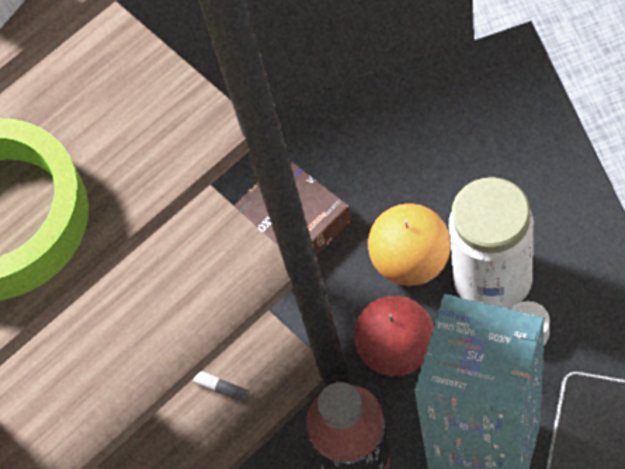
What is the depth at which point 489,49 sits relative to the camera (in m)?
1.272

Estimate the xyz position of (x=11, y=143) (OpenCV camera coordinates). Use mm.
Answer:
(-164, -49, 812)

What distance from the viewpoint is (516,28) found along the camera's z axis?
4.195 ft

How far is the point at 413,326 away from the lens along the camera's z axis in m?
1.101

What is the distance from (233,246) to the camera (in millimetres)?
991

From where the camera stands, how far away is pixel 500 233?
1055 mm

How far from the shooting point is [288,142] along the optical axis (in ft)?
4.112

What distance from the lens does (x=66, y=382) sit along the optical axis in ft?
3.150

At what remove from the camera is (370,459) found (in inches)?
41.46

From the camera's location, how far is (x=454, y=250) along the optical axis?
109.7 cm

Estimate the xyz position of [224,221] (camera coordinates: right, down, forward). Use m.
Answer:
(-0.060, -0.009, 1.001)

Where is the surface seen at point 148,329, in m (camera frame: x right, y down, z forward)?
(-0.108, 0.063, 0.971)
